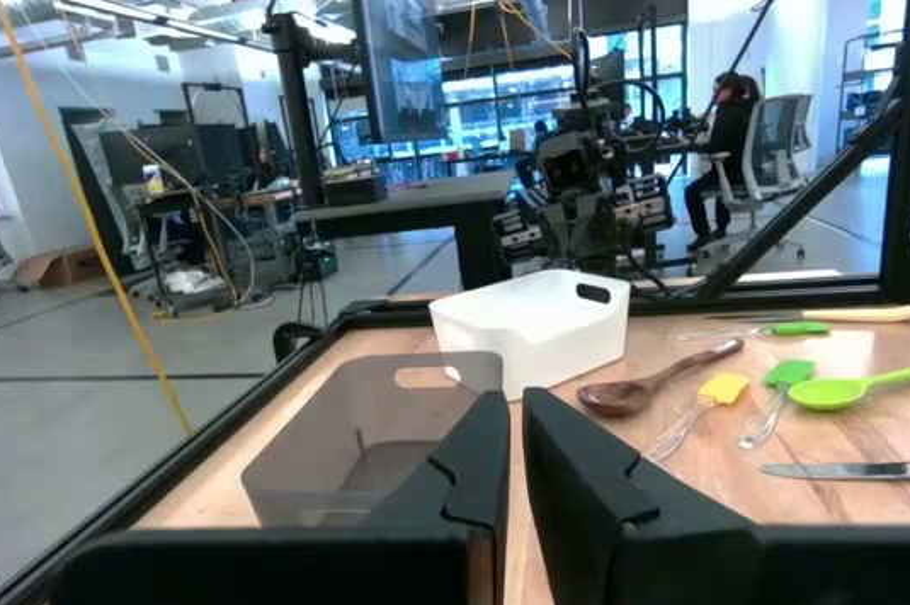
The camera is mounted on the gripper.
Is the brown wooden spoon on the gripper's right or left side? Tell me briefly.
=> My answer: right.
Compute the distance along the gripper's forward axis from the finger tips to the brown wooden spoon. Roughly is fine. Tell me briefly.
=> Around 13 in to go.
